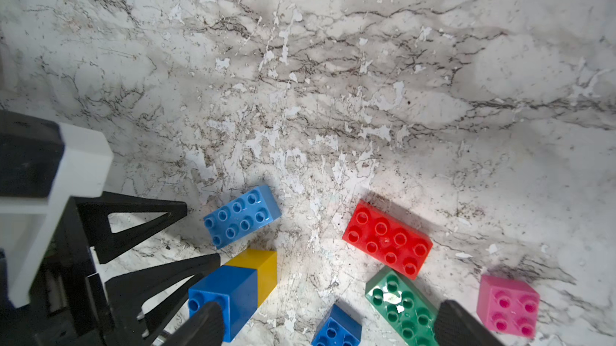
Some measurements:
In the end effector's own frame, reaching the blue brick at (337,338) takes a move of 1 cm right, 12 cm down and 7 cm forward.
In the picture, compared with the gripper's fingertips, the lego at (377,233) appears higher.
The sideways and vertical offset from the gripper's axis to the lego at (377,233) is 4 cm right and 4 cm down.
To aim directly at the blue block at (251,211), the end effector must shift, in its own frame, down.
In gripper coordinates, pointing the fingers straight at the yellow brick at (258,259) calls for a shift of 6 cm left and 7 cm down.
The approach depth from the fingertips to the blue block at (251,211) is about 12 cm.
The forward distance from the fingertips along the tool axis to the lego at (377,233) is 9 cm.
